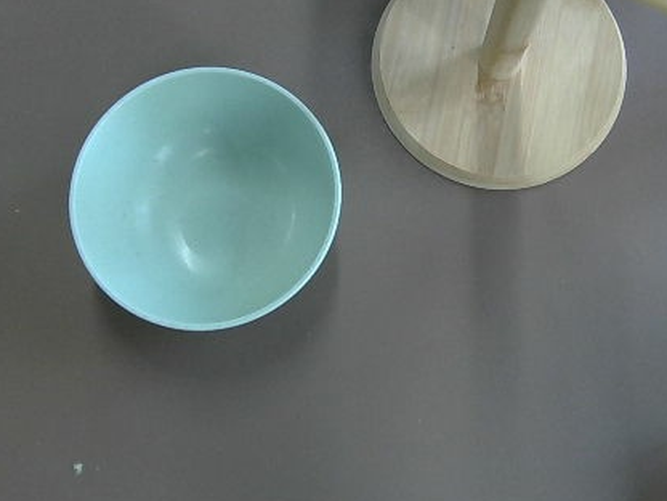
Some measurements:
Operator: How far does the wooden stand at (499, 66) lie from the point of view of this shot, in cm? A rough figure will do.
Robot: 41 cm
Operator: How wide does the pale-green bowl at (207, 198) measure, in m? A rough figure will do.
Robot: 0.13 m
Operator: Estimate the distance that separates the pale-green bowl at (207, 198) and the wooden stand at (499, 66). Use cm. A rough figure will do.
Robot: 18 cm
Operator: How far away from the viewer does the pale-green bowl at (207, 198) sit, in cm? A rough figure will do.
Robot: 42 cm
